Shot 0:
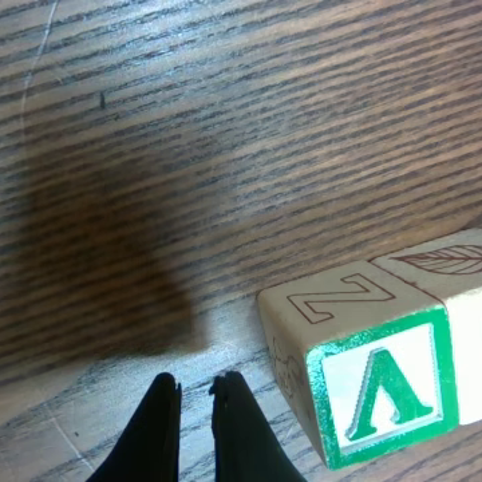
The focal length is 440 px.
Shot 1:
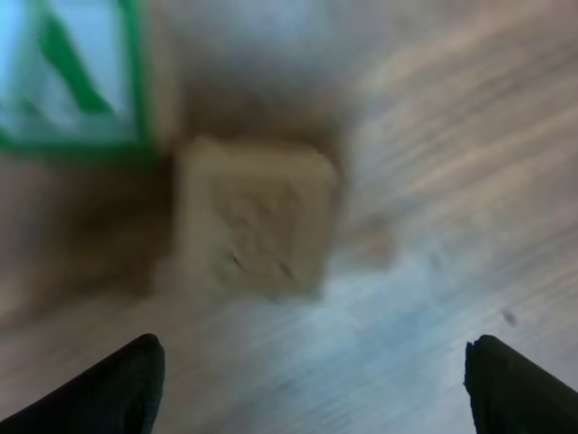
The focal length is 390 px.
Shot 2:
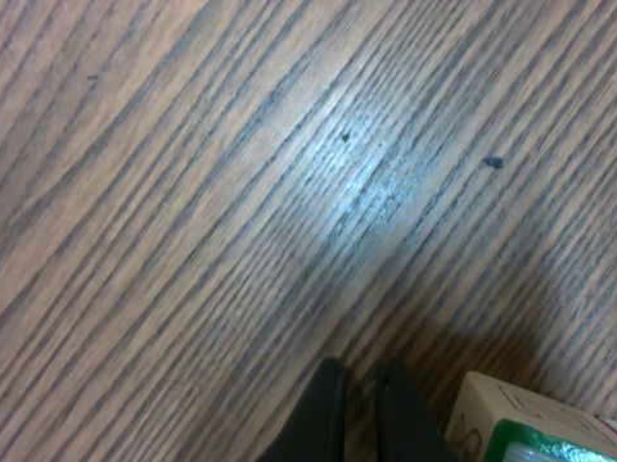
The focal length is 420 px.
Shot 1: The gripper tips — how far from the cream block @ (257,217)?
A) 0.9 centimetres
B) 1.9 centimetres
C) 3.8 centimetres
C
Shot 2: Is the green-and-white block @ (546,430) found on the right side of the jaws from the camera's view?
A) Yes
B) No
A
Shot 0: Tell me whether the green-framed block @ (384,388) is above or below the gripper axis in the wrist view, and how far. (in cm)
0.9 centimetres up
